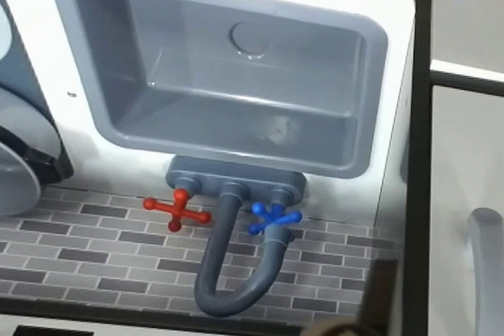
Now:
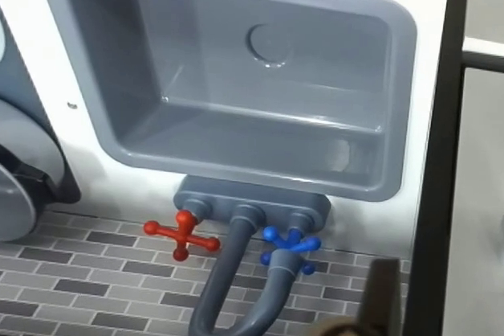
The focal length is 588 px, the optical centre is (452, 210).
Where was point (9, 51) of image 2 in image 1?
[14, 47]
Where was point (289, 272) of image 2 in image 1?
[281, 243]
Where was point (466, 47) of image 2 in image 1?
[433, 66]
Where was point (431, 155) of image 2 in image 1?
[411, 163]
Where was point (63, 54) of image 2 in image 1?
[66, 51]
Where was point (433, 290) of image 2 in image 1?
[420, 268]
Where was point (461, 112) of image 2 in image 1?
[431, 126]
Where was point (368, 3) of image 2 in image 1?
[348, 20]
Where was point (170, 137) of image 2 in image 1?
[159, 120]
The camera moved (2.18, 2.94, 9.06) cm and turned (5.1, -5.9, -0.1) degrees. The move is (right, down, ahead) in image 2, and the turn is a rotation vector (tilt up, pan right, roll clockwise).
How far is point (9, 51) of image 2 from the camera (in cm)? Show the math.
In image 1: (14, 47)
Lens distortion: small
With the camera's turn undone = (14, 47) rotated by (-5.1, 5.9, 0.1) degrees = (109, 110)
Parallax in x = 109 - 9 = 100 px
Pixels from centre = 109 - 452 = -343 px
Depth = (focal length · move right - pixels from centre · move ahead) / parallax = (588 · 2.18 - (-343) · 9.06) / 100 = (1281.84 - (-3107.58)) / 100 = 4389.42 / 100 = 43.9 cm
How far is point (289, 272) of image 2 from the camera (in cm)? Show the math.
In image 1: (281, 243)
Lens distortion: small
With the camera's turn undone = (281, 243) rotated by (-5.1, 5.9, 0.1) degrees = (344, 294)
Parallax in x = 344 - 289 = 55 px
Pixels from centre = 344 - 452 = -108 px
Depth = (focal length · move right - pixels from centre · move ahead) / parallax = (588 · 2.18 - (-108) · 9.06) / 55 = (1281.84 - (-978.48)) / 55 = 2260.32 / 55 = 41.1 cm
